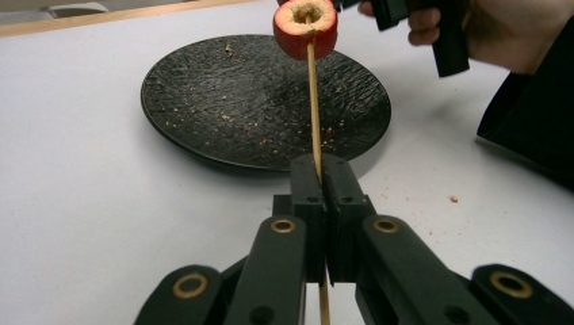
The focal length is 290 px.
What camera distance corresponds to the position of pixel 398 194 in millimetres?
208

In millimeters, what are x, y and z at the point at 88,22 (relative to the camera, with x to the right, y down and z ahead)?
(-251, -177, 367)

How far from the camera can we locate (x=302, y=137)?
0.225 metres

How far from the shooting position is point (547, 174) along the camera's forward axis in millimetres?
240

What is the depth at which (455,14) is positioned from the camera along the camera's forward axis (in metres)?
0.229

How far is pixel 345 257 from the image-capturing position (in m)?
0.078

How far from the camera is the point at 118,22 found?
36.9 cm

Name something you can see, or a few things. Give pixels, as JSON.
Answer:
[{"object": "skewer", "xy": [312, 102]}]

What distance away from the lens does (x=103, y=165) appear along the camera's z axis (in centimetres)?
19.8

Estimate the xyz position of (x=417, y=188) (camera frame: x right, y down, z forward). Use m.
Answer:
(0.095, 0.019, 0.214)

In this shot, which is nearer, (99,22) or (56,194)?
(56,194)

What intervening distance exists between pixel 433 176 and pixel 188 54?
0.801 feet

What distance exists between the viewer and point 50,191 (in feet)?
0.589

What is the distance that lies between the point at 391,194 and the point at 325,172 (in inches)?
5.10

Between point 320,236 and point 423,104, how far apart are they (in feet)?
0.882

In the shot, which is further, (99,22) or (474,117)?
(99,22)

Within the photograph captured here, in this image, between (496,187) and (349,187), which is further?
(496,187)
